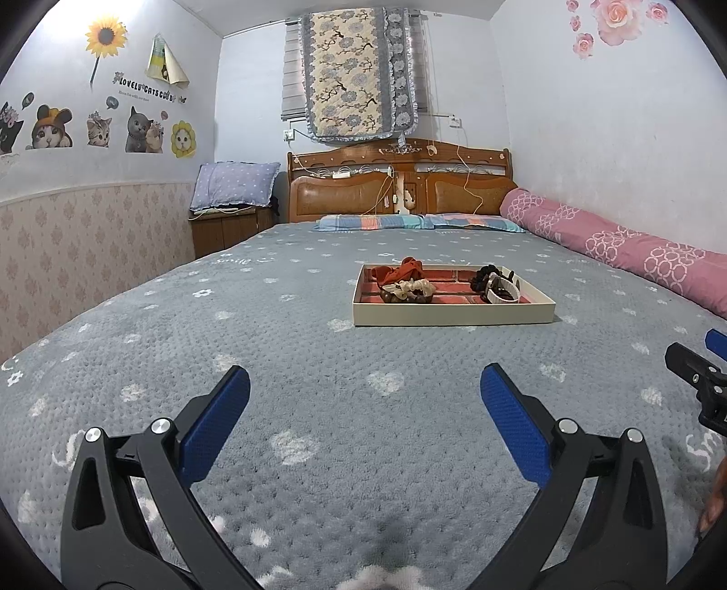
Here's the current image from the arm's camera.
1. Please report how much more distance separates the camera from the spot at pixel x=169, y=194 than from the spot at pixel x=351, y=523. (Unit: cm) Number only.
141.5
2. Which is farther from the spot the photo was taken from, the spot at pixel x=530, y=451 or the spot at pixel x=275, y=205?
spot at pixel x=275, y=205
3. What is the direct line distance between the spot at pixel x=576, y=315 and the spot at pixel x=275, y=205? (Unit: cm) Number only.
207.9
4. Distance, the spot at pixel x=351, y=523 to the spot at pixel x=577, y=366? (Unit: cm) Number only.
31.2
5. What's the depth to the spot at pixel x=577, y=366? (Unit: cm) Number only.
26.7
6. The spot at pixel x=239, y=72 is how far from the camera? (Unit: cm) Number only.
180.2
